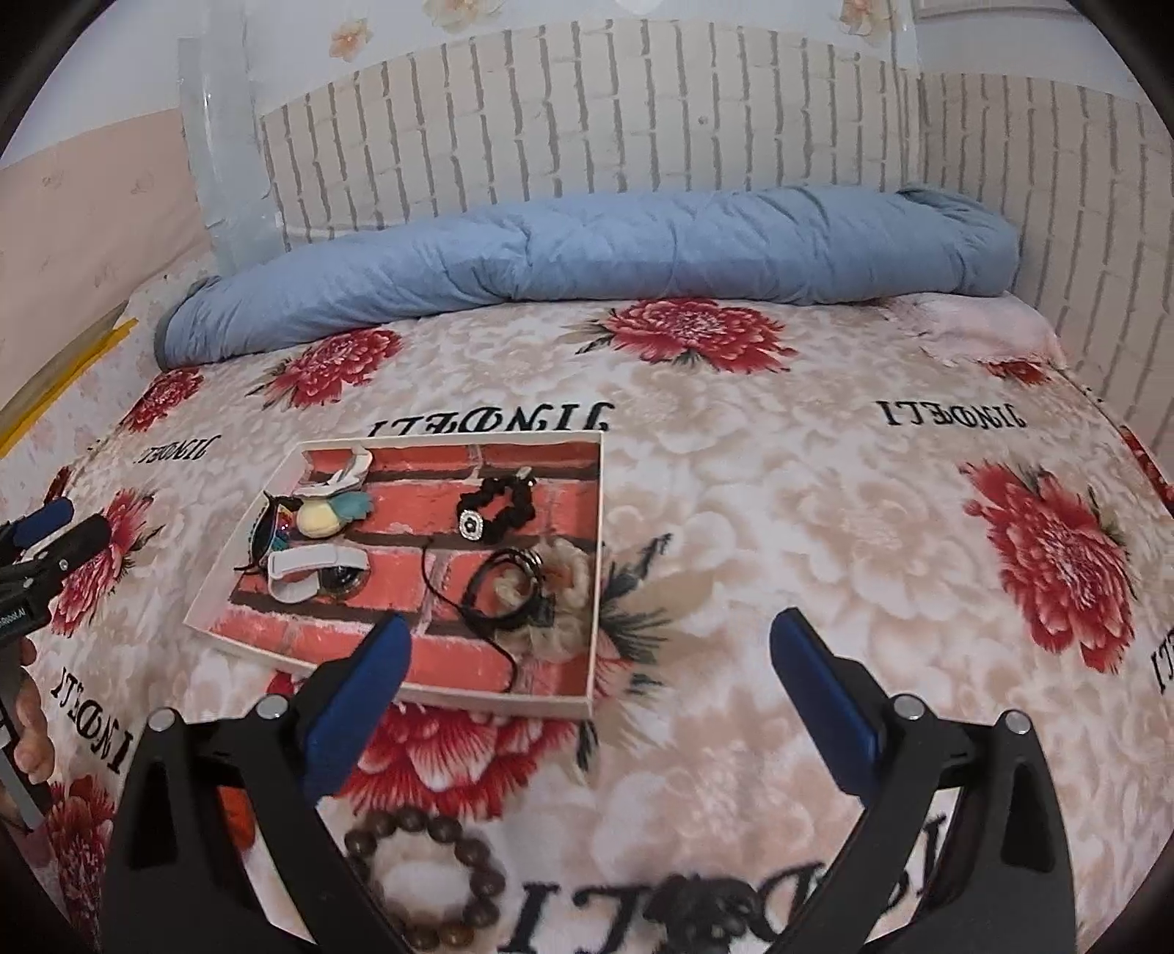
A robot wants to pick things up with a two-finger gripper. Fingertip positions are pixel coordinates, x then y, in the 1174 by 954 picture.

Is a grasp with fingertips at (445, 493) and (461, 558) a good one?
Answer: No

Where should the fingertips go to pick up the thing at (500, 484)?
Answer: [[478, 484], [549, 517]]

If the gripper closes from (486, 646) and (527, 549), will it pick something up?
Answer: Yes

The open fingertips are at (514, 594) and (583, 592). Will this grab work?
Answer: No

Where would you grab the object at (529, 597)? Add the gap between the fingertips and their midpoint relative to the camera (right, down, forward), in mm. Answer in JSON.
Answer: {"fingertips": [[486, 593], [612, 591]], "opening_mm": 85, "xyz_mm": [-26, 74, 293]}

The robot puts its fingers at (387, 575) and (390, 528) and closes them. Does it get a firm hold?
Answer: No

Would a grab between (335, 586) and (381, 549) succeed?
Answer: No

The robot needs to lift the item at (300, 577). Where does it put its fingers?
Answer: [[348, 594], [353, 545]]

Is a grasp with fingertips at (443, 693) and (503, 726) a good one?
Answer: No

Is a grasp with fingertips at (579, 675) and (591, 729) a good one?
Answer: No

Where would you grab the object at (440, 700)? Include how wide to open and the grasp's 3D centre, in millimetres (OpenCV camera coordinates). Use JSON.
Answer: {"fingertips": [[497, 691], [503, 736]], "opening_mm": 30, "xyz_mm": [-51, 135, 237]}

